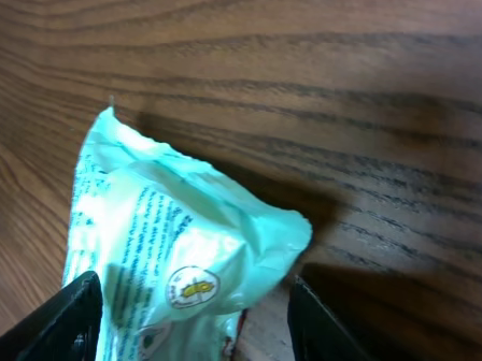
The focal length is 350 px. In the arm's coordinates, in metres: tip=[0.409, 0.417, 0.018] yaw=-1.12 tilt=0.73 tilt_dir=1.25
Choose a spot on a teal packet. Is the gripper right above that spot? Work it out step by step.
Teal packet: at (188, 247)
Where the gripper would land: (192, 294)
Gap right in the image ≈ 0.006 m
Gap up in the image ≈ 0.015 m
Image right, in the arm's axes = (cos(yaw), sin(yaw)) = (cos(-1.12), sin(-1.12)) = (0.436, -0.900)
Image up, in the arm's axes = (-sin(yaw), cos(yaw)) = (0.900, 0.436)
Move = gap right × image right + gap up × image up = 0.006 × (0.436, -0.900) + 0.015 × (0.900, 0.436) = (0.016, 0.001) m
Target = tip + move = (0.409, 0.417) + (0.016, 0.001) = (0.425, 0.418) m
Distance to move = √(0.016² + 0.001²) = 0.016 m
Lined up (within 0.02 m)? 0.016 < 0.02, so yes
